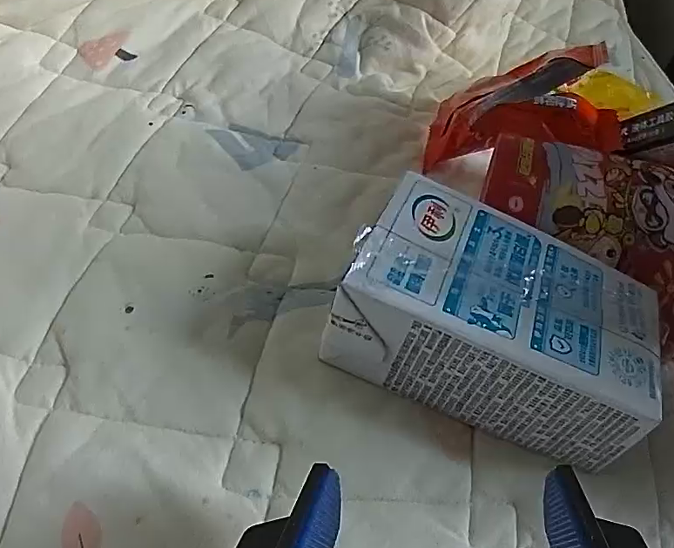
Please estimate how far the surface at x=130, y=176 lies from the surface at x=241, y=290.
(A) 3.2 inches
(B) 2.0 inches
(A) 3.2 inches

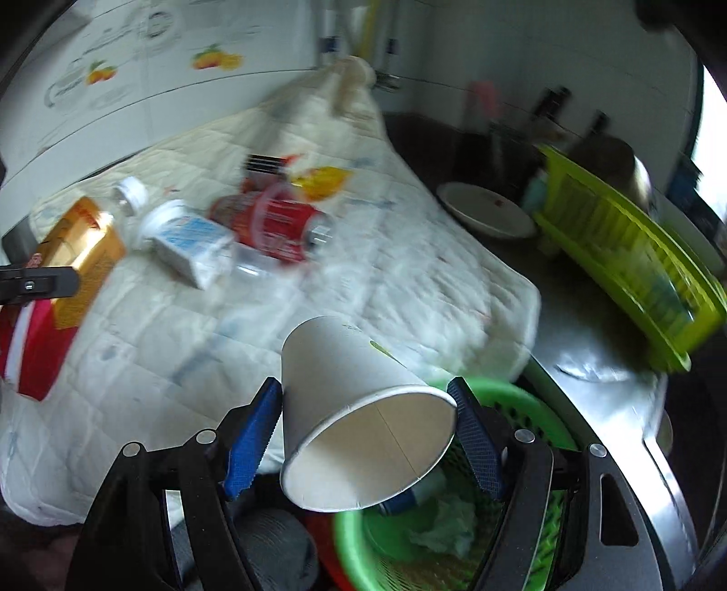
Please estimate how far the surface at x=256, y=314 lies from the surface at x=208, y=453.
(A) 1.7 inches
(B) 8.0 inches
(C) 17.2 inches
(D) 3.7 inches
(B) 8.0 inches

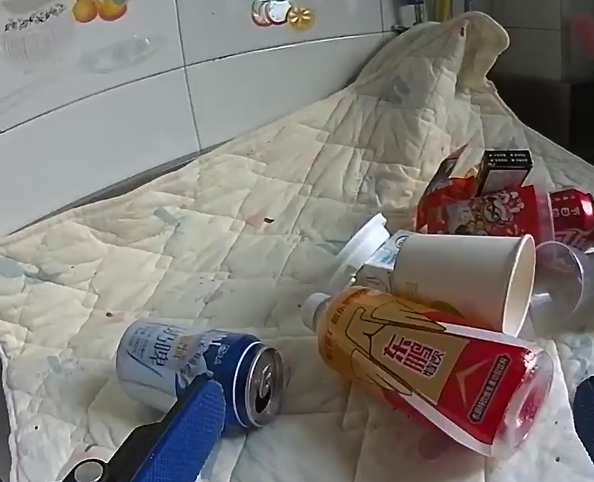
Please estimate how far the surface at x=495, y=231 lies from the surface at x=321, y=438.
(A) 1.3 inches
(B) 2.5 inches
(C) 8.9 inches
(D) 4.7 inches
(C) 8.9 inches

